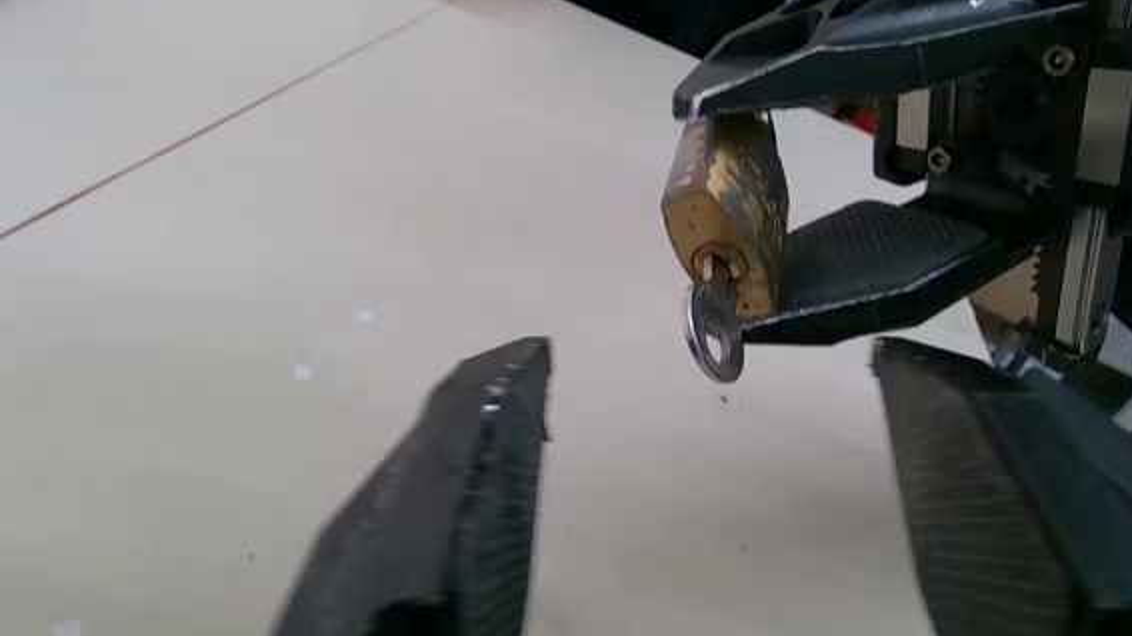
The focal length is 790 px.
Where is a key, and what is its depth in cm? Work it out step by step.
Position in the image: (711, 323)
Opposite edges: (715, 261), (715, 381)
Apparent span = 381 - 261 = 120 px
True span ~ 1.6 cm
Depth = focal length * true span / apparent span = 790 * 1.6 / 120 = 10.5 cm
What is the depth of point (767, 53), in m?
0.109
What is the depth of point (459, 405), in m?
0.083
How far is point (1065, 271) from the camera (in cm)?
13.9
